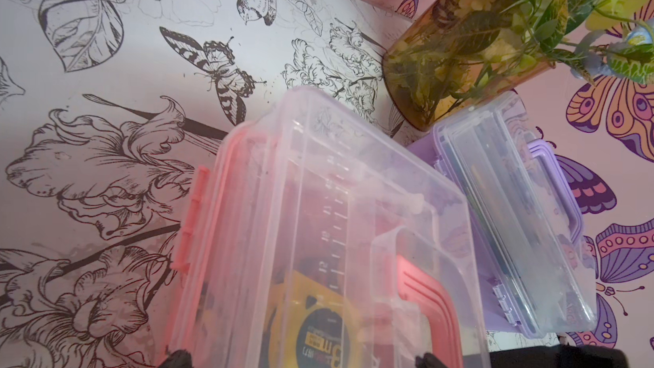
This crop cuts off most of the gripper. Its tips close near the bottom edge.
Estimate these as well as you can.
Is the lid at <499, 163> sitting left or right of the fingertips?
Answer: Right for the lid at <499, 163>.
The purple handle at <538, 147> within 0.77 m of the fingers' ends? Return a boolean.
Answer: True
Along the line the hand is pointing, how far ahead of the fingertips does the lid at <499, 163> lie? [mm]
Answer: 221 mm more.
